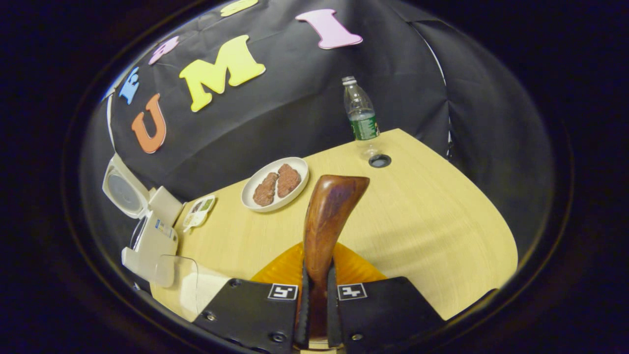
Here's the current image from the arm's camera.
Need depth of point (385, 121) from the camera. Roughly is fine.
Estimated at 559 millimeters.
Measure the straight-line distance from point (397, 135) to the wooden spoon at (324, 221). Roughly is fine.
The distance is about 474 millimeters.
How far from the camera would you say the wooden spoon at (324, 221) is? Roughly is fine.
Roughly 84 millimeters.
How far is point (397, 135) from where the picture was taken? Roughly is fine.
Approximately 436 millimeters.
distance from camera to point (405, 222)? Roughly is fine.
214 millimeters from the camera.
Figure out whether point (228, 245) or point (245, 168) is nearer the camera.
Point (228, 245).
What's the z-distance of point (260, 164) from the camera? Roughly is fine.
635 millimeters from the camera.
